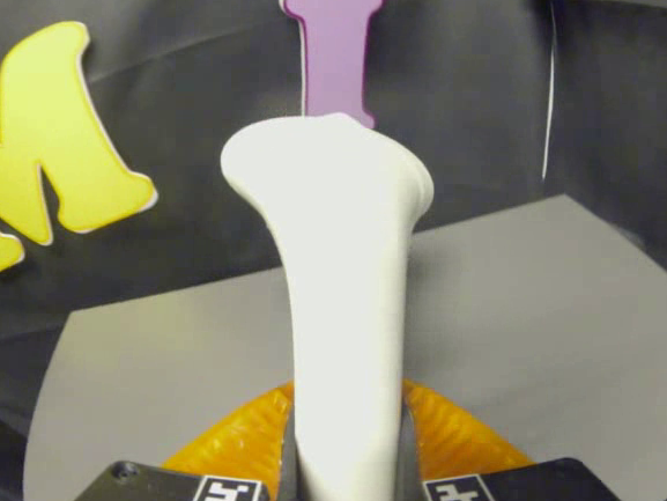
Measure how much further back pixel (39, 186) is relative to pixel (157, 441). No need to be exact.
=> ~186 millimeters.
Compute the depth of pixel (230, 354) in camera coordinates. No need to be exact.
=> ~243 millimeters.
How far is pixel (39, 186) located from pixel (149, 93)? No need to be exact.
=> ~206 millimeters.
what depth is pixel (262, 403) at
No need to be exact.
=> ~121 millimeters.
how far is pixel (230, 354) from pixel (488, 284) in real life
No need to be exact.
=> ~195 millimeters.
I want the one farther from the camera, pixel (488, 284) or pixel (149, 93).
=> Pixel (149, 93).
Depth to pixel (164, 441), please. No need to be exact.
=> ~183 millimeters.
